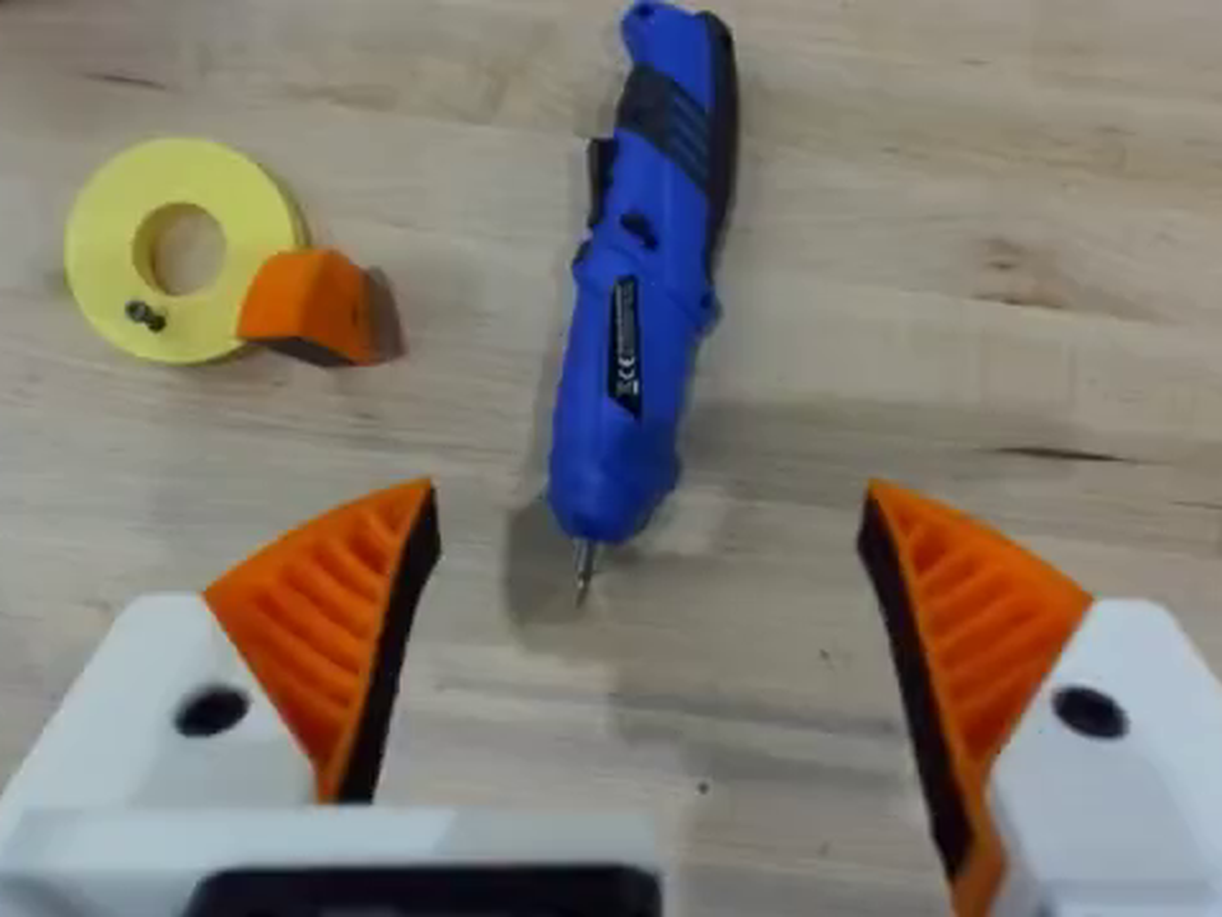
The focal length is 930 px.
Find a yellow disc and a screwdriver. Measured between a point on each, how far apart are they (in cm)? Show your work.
Yellow disc: at (169, 174), depth ≈ 36.2 cm
Screwdriver: at (668, 156), depth ≈ 34.2 cm
Difference across the image ≈ 19.3 cm
Depth difference = 36.2 − 34.2 = 2.0 cm
Total distance = √(difference across the image² + depth difference²) = √(19.3² + 2.0²) = 19.4 cm
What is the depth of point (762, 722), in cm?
37.5
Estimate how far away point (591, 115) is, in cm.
38.0
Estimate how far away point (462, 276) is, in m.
0.38
